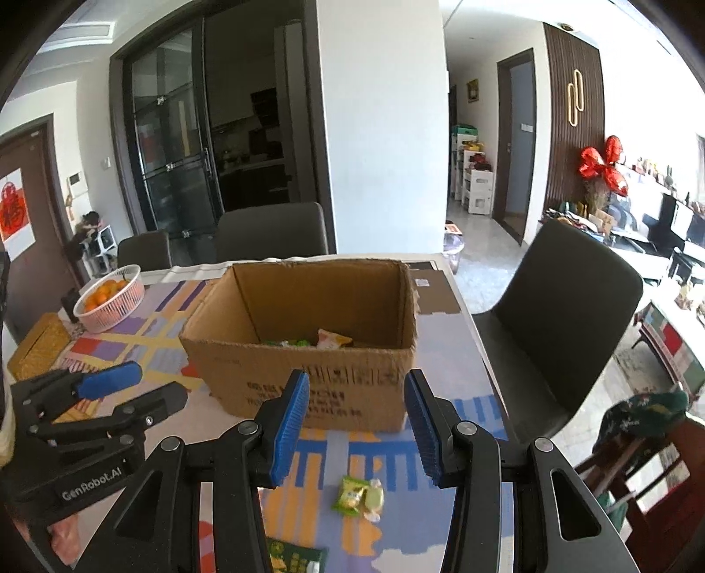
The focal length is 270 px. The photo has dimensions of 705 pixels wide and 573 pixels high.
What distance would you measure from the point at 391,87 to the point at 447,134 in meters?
0.354

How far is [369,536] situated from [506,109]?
375.1 centimetres

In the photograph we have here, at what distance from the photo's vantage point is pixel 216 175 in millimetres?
1383

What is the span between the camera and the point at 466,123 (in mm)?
3371

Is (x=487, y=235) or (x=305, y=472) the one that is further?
(x=487, y=235)

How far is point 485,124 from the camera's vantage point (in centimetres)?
277.5

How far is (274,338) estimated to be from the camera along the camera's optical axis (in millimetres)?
416

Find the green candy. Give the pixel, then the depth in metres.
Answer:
(357, 493), 0.228 metres

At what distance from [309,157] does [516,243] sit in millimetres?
2293

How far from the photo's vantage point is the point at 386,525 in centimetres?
20.5

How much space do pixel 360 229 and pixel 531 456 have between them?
143.7 cm

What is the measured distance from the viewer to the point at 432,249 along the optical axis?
4.822 ft

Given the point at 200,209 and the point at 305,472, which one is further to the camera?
the point at 200,209

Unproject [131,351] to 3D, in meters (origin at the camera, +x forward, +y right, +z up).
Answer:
(0.425, -0.479, -0.101)

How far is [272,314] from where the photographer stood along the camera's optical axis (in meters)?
0.388

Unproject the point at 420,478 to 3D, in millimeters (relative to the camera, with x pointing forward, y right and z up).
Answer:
(247, 69, -190)

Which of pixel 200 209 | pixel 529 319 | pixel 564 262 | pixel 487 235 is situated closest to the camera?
pixel 564 262

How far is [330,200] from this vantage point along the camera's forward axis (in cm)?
134.1
